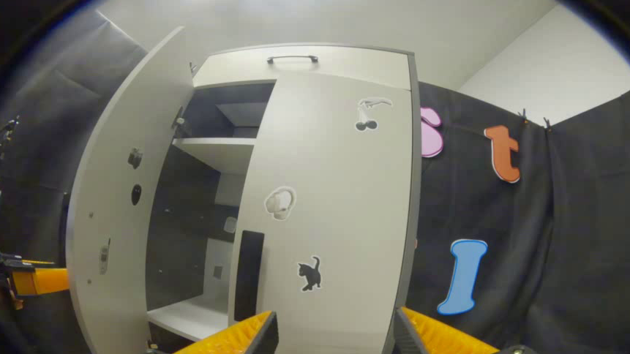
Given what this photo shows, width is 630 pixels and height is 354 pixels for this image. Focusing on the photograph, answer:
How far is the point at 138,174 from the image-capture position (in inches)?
14.15

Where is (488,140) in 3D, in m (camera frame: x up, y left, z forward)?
(0.186, -0.634, 0.702)

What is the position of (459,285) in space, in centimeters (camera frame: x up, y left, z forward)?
(-38.5, -47.4, 58.5)

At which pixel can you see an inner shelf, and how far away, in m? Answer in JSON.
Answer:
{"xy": [219, 152], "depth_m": 0.512}

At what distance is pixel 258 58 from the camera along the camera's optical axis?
0.488 m

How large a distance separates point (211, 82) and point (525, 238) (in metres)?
1.099

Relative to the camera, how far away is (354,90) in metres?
0.416

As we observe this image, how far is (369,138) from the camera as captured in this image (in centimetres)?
38.1

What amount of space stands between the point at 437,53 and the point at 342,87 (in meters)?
1.735

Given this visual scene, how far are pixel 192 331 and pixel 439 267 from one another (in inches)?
27.91

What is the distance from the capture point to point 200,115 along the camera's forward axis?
1.790ft

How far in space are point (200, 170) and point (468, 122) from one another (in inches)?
36.28

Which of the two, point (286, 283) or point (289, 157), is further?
point (289, 157)

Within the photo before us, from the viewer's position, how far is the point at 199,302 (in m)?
0.518

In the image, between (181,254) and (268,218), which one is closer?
(268,218)

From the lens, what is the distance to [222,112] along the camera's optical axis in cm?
64.3

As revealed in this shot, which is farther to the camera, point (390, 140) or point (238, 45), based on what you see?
point (238, 45)

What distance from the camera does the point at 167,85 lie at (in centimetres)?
38.5
